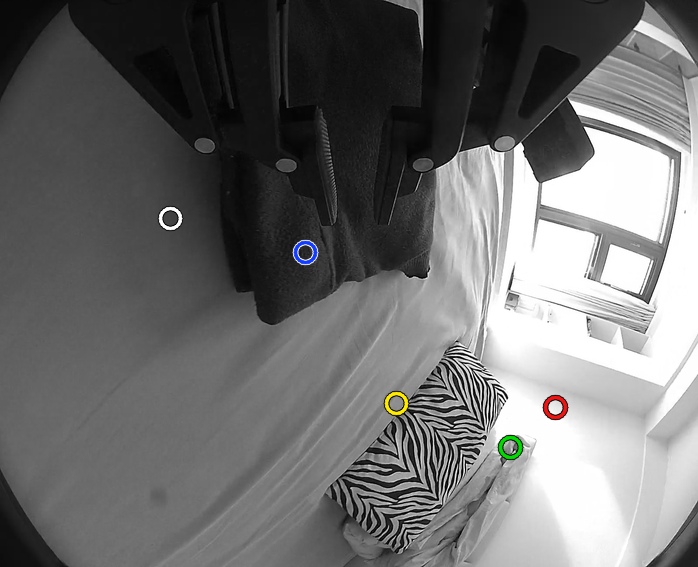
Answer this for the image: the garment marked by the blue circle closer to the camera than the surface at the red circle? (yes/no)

Yes.

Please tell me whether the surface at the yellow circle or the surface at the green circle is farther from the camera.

I'd go with the surface at the green circle.

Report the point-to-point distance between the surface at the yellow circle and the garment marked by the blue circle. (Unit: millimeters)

438 millimeters

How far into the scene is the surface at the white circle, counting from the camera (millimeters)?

Roughly 122 millimeters.

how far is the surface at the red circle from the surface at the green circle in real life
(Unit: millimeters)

Approximately 1586 millimeters.

